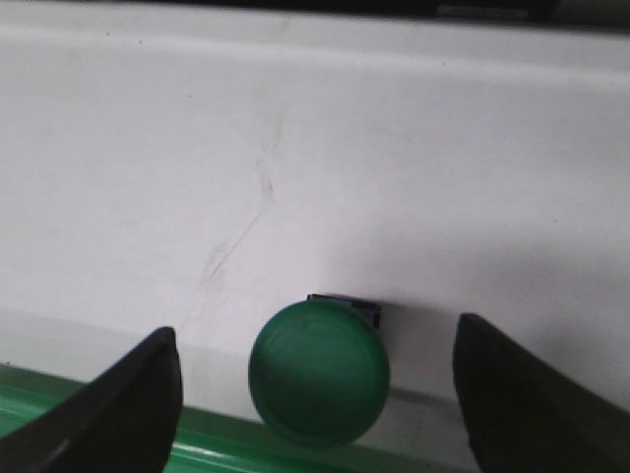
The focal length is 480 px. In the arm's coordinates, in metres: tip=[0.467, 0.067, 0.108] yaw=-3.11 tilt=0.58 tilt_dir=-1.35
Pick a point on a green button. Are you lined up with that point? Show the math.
Green button: at (318, 362)
Spot straight below the gripper: (330, 354)
Gap right in the image ~ -0.003 m
Gap up in the image ~ -0.002 m
Image right, in the arm's axes = (cos(yaw), sin(yaw)) = (cos(-3.11), sin(-3.11)) = (-1.000, -0.032)
Image up, in the arm's axes = (-sin(yaw), cos(yaw)) = (0.032, -1.000)
Move = gap right * image right + gap up * image up = -0.003 * (-1.000, -0.032) + (-0.002) * (0.032, -1.000) = (0.003, 0.002) m
Goal = tip + move = (0.467, 0.067) + (0.003, 0.002) = (0.470, 0.069) m
Length of the move = sqrt(0.003**2 + 0.002**2) = 0.004 m
Lined up (within 0.02 m)? 0.004 < 0.02, so yes
